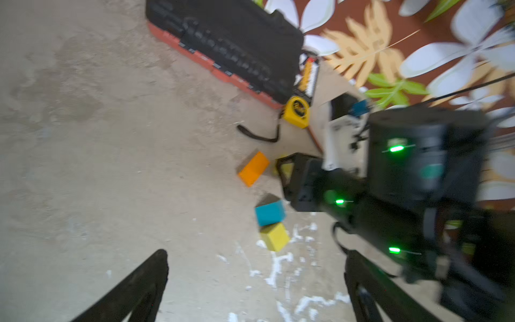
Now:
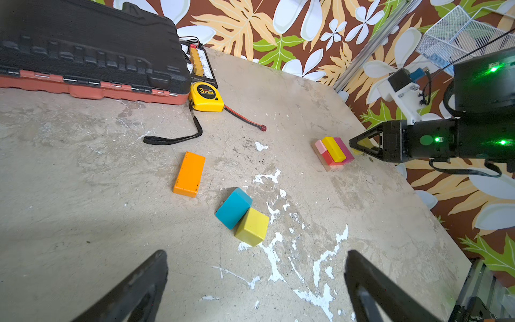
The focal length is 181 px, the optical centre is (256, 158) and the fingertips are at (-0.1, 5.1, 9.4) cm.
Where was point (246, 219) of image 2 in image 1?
[273, 228]
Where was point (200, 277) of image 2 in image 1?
[224, 242]
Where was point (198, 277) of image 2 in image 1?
[223, 241]
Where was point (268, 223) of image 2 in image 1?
[287, 241]
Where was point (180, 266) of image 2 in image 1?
[217, 226]
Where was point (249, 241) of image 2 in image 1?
[267, 244]
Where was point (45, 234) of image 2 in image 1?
[165, 158]
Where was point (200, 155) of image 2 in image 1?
[267, 158]
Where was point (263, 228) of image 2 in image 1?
[282, 242]
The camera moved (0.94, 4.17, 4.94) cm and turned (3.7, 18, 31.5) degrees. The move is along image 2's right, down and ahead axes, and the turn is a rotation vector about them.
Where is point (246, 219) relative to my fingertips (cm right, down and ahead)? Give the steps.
Same point in image 1: (273, 228)
Lens distortion: small
Without the rotation = (273, 228) rotated by (-3.7, -18, -31.5) degrees = (256, 236)
Parallax in y = 236 - 219 = 17 px
Pixels from centre = 236 - 158 = 78 px
Depth = (focal length · move down - pixels from centre · move ahead) / parallax = (181 · 4.17 - 78 · 4.94) / 17 = (754.77 - 385.32) / 17 = 369.45 / 17 = 21.7 cm
Right of the camera ≈ -1.2 cm
Down from the camera ≈ 6.9 cm
Offset = (right, down, depth) - fingertips = (-1.2, 6.9, 21.7) - (-0.1, 5.1, 9.4) = (-1.1, 1.8, 12.3) cm
Between the fingers? no
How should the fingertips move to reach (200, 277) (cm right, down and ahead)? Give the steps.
Same point in image 1: (224, 242)
Lens distortion: small, but non-square pixels can throw off triangulation
Depth by eye ≈ 19.5 cm
Right of the camera ≈ -6.0 cm
Down from the camera ≈ 12.0 cm
Offset = (right, down, depth) - fingertips = (-6.0, 12.0, 19.5) - (-0.1, 5.1, 9.4) = (-5.9, 6.9, 10.1) cm
Between the fingers? no
